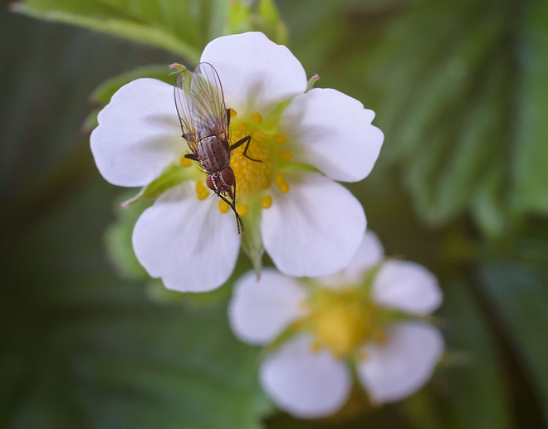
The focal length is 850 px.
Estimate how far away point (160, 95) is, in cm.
4.3
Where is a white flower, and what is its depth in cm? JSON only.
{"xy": [262, 187], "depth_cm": 4.7}
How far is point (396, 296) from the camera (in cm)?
6.5
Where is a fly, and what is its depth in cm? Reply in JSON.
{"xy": [209, 130], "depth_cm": 4.6}
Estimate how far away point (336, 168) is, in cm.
4.5
